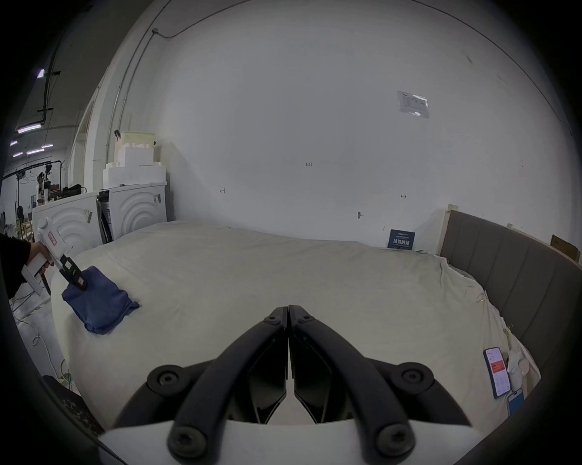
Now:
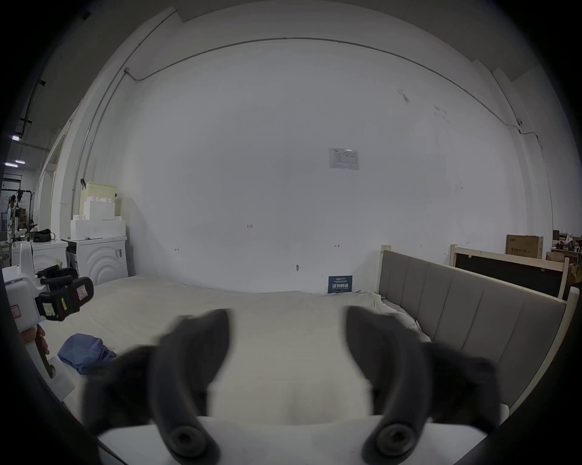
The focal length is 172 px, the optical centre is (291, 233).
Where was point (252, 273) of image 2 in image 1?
[308, 217]
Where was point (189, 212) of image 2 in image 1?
[238, 150]
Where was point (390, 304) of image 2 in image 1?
[456, 268]
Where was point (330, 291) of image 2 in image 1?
[390, 246]
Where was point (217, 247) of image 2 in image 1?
[270, 187]
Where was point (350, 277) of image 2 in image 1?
[412, 234]
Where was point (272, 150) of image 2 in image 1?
[334, 86]
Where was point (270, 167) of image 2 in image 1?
[333, 103]
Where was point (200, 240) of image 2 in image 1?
[250, 180]
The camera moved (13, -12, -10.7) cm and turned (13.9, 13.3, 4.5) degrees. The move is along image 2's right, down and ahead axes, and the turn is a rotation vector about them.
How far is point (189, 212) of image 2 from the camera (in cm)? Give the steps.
In image 1: (238, 150)
Lens distortion: too large to triangulate
Estimated depth ≈ 119.4 cm
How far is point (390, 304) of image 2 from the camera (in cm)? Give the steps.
In image 1: (456, 268)
Lens distortion: too large to triangulate
Estimated depth ≈ 80.2 cm
